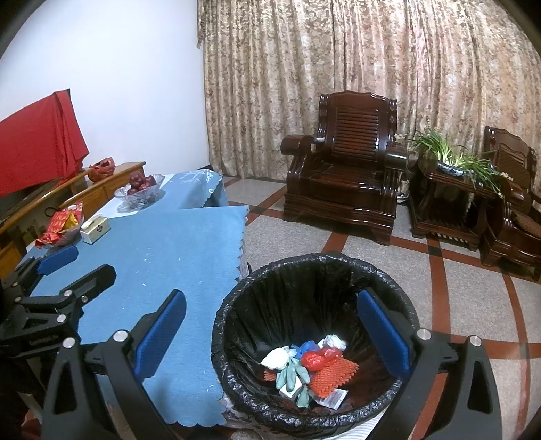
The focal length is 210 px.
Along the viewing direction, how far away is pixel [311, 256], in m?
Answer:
Pixel [311, 256] is at a depth of 0.431 m.
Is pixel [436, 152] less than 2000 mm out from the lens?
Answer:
Yes.
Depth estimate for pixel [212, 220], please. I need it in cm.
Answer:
The depth of pixel [212, 220] is 65.3 cm.
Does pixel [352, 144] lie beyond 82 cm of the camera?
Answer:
Yes.
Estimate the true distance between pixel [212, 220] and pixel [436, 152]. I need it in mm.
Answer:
In the real scene, pixel [212, 220] and pixel [436, 152] are separated by 1572 mm, point to point.
